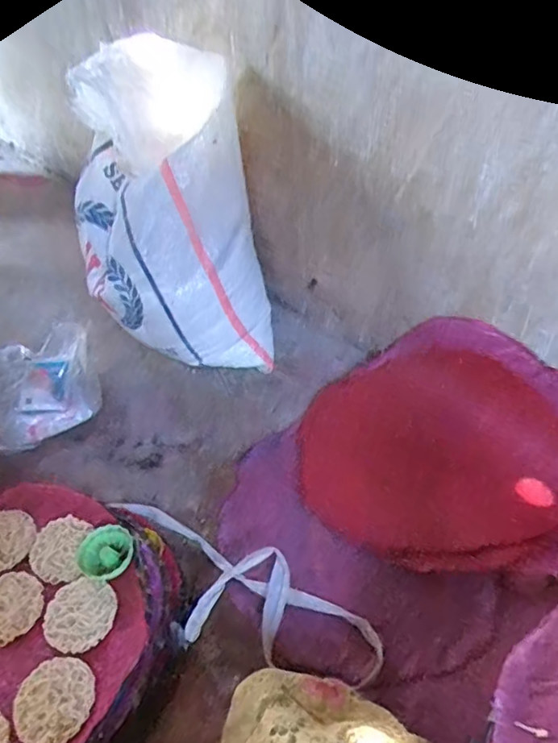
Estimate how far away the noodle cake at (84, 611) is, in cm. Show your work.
Edges: (81, 577), (81, 653)
Real size ≈ 8.2 cm
Apparent size = 653 - 577 = 76 px
Focal length ≈ 560 px
Depth = focal length × real size / apparent size = 560 × 8.2 / 76 = 60.4 cm
